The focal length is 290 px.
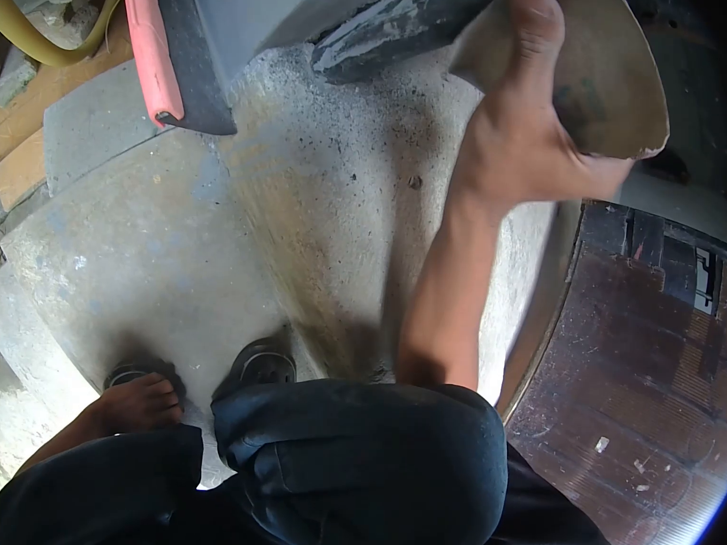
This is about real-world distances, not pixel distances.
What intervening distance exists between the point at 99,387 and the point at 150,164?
0.34 metres

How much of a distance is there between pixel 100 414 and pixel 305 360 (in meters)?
0.36

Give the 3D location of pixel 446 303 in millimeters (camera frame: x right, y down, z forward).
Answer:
(60, 22, 203)

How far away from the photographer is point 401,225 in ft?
0.91

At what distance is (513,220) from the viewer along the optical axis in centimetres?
53.1

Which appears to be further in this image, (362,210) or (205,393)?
(205,393)

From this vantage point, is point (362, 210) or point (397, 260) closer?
point (362, 210)

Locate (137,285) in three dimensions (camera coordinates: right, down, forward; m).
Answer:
(-0.294, 0.016, 0.301)

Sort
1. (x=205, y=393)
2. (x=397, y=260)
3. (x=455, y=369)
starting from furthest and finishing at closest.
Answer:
(x=205, y=393) → (x=397, y=260) → (x=455, y=369)

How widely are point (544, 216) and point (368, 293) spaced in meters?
0.64

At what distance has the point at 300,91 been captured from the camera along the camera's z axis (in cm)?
18.5

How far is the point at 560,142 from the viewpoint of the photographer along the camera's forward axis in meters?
0.10

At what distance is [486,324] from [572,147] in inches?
15.24

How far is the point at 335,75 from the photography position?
6.83 inches

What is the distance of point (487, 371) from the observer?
0.51 metres

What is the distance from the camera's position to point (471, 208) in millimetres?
154

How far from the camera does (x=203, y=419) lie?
0.41 meters

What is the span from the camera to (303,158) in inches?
8.01

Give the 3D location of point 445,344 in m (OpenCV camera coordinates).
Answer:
(0.066, 0.056, 0.221)

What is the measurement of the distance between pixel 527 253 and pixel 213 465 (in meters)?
0.84

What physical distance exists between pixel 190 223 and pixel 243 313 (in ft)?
0.51

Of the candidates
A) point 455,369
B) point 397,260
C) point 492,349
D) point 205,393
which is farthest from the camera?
point 492,349

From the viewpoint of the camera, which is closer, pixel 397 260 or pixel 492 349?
pixel 397 260
